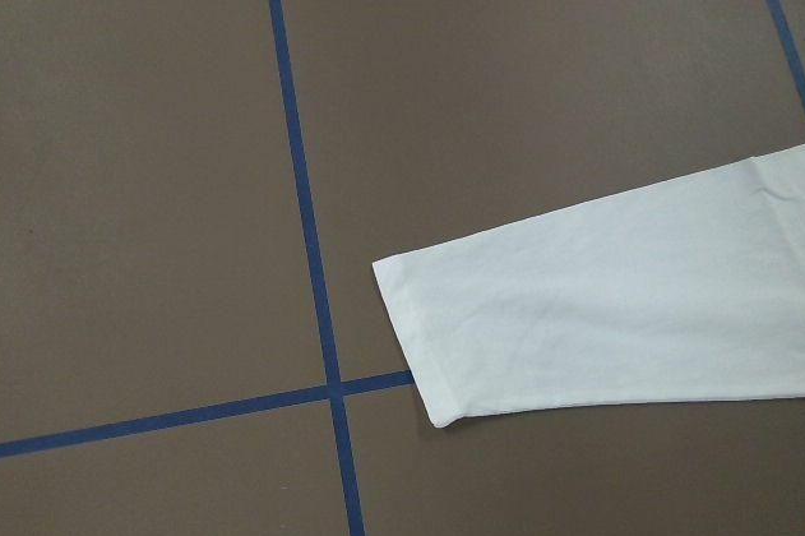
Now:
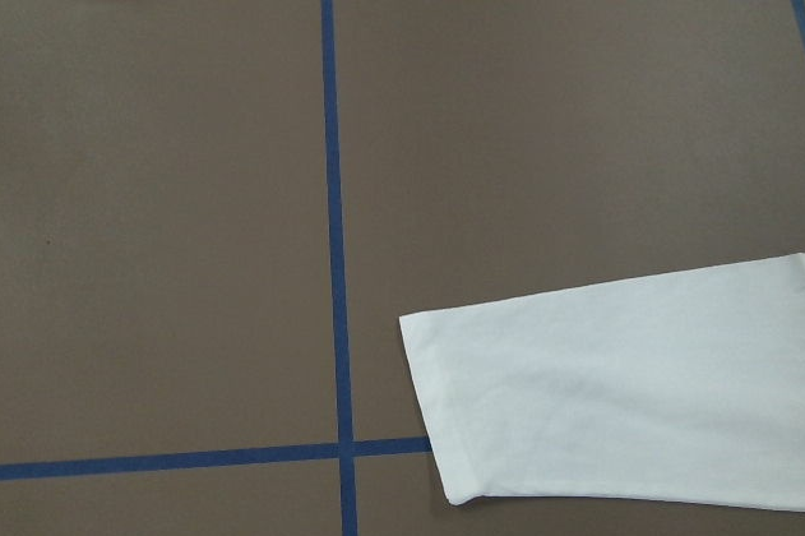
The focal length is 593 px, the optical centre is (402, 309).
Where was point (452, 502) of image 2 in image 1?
[436, 425]
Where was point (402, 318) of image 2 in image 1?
[375, 264]
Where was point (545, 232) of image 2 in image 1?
[503, 165]
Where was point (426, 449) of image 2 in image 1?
[410, 382]
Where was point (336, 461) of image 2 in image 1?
[327, 402]
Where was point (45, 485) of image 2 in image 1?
[61, 454]
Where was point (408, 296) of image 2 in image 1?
[380, 243]
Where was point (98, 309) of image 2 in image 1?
[88, 287]
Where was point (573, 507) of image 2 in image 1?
[551, 419]
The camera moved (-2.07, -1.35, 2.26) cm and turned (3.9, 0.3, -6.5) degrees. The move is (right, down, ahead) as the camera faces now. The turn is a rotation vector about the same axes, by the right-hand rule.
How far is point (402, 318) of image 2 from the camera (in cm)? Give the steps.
In image 1: (375, 264)
Lens distortion: small
With the camera's turn undone = (375, 264) rotated by (-3.9, -0.3, 6.5) degrees = (375, 301)
Shift in x = 375 − 402 = -27 px
Pixels from centre = 375 − 402 = -27 px
Depth = (focal length × move right − pixels from centre × move ahead) ÷ shift = (593 × (-2.07) − (-27) × 2.26) ÷ (-27) = (-1227.51 − (-61.02)) ÷ (-27) = -1166.49 ÷ (-27) = 43.2 cm
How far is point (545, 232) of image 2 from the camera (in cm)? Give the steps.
In image 1: (503, 165)
Lens distortion: small
With the camera's turn undone = (503, 165) rotated by (-3.9, -0.3, 6.5) degrees = (512, 219)
Shift in x = 512 − 545 = -33 px
Pixels from centre = 512 − 402 = 110 px
Depth = (focal length × move right − pixels from centre × move ahead) ÷ shift = (593 × (-2.07) − 110 × 2.26) ÷ (-33) = (-1227.51 − 248.6) ÷ (-33) = -1476.11 ÷ (-33) = 44.7 cm
